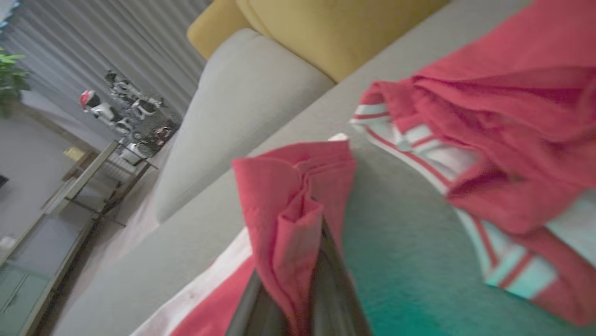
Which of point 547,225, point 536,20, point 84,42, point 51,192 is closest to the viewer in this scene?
point 547,225

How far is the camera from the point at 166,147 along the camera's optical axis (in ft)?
9.209

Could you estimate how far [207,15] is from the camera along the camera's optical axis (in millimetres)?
2217

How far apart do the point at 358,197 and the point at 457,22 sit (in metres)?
0.242

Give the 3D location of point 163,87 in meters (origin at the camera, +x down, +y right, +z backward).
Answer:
(-1.413, -1.922, -3.234)

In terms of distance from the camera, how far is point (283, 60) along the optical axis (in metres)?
0.645

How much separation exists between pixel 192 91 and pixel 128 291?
3.659 m

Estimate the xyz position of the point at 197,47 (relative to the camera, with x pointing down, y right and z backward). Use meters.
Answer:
(-1.471, -1.065, -2.393)

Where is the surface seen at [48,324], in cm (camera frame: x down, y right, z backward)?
(107.4, -195.5, -166.3)

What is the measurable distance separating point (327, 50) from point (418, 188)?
39.9 cm

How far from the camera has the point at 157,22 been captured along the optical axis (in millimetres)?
2803

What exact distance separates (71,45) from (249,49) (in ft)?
10.885

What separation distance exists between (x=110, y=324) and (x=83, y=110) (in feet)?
13.764

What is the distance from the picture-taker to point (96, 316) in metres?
0.319

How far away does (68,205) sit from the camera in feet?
6.879

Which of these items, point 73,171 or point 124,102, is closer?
point 73,171

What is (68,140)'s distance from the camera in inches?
105.36

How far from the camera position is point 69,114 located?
10.096 feet

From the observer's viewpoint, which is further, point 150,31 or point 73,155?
point 150,31

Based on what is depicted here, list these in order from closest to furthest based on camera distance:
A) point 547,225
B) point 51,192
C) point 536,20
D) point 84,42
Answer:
point 547,225 < point 536,20 < point 51,192 < point 84,42

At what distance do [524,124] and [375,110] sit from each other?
91 mm

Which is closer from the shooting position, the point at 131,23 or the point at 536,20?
the point at 536,20

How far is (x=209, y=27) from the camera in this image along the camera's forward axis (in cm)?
226.2
